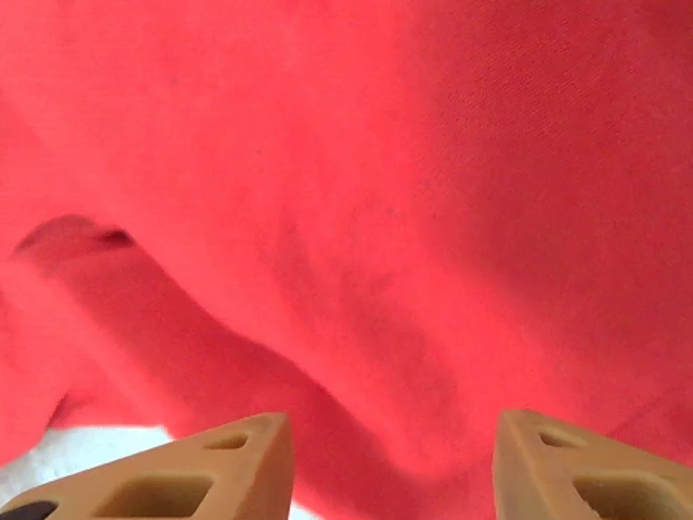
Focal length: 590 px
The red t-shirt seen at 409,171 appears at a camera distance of 13.7 cm.
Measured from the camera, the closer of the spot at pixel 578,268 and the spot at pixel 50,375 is the spot at pixel 578,268.
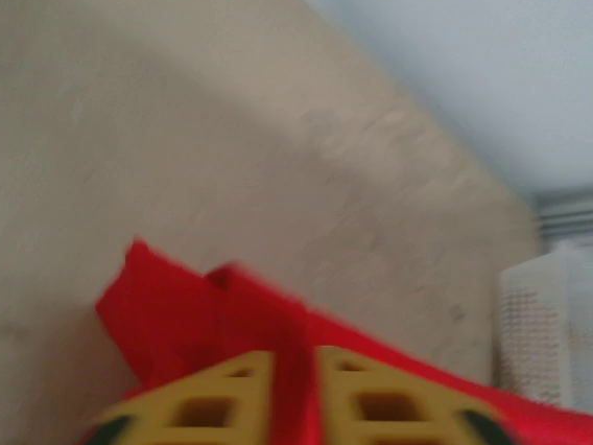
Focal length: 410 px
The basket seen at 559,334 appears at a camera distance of 55.6 cm.
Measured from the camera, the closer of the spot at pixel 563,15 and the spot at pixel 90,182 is the spot at pixel 90,182.
